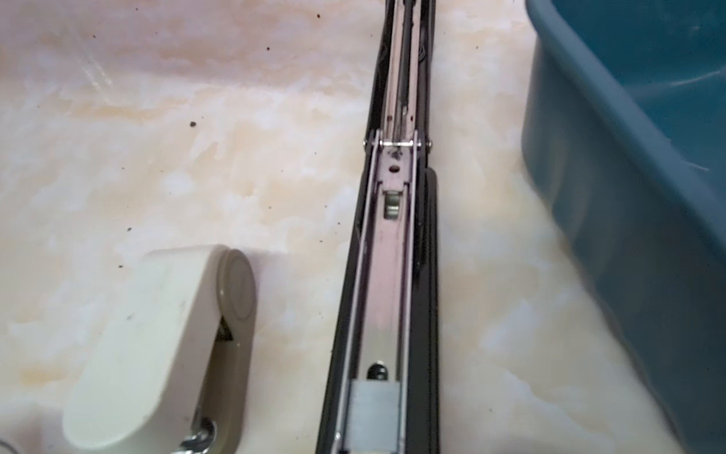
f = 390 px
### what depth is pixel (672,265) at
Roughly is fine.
Roughly 8 centimeters.

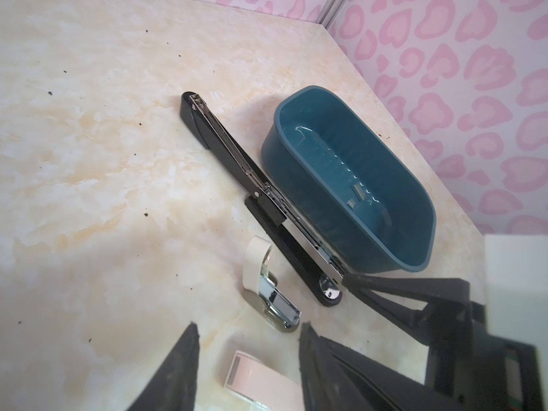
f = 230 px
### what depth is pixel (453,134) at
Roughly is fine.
Roughly 59 centimeters.

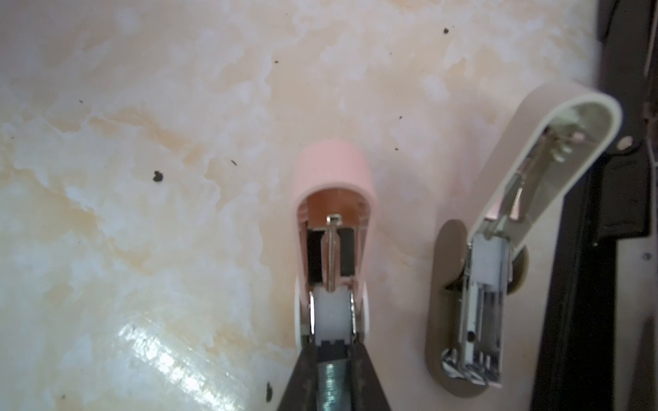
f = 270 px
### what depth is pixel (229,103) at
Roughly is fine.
Roughly 14 centimeters.

